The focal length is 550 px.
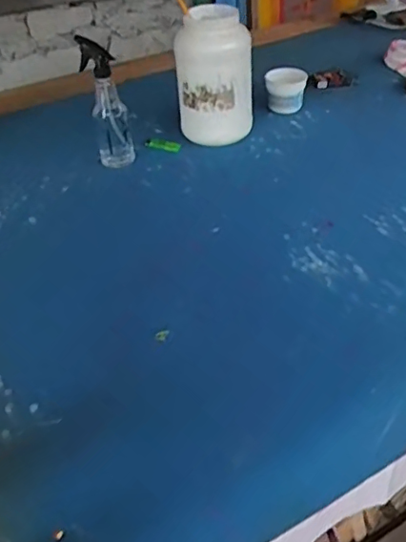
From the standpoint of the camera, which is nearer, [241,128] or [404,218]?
[404,218]

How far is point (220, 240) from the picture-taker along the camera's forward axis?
2.920ft

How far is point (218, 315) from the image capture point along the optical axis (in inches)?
30.15

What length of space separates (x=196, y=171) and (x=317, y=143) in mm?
263

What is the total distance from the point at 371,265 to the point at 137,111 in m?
0.71

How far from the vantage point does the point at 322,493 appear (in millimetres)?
611

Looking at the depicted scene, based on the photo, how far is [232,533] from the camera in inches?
23.35

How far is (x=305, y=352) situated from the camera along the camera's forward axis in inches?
28.39

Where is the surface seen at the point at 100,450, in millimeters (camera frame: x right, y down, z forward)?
(-116, 202, 648)

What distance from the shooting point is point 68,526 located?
0.58 m

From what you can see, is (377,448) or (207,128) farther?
(207,128)

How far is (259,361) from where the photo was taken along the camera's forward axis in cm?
71.9

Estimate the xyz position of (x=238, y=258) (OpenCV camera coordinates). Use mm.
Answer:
(56, -21, 857)

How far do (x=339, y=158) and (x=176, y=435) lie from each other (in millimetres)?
641

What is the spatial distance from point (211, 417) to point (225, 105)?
62.5cm

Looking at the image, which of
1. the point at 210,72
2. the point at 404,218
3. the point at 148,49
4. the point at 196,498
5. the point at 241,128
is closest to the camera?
the point at 196,498

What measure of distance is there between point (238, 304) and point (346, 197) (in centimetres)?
32.8

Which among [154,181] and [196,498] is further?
[154,181]

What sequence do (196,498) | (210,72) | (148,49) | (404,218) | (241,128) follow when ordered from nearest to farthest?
(196,498)
(404,218)
(210,72)
(241,128)
(148,49)

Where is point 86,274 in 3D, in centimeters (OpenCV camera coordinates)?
(-19.4, 0.4, 92.3)

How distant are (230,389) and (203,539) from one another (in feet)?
0.56

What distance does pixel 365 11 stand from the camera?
160.5 cm

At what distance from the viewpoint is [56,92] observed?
4.174 ft
